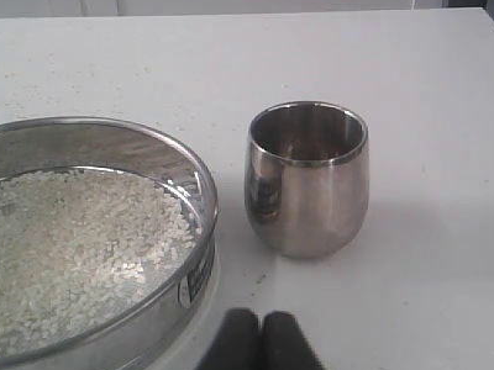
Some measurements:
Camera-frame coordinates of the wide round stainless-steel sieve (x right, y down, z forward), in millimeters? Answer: -67, 75, 279
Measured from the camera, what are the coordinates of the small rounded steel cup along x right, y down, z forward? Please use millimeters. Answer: 25, -7, 322
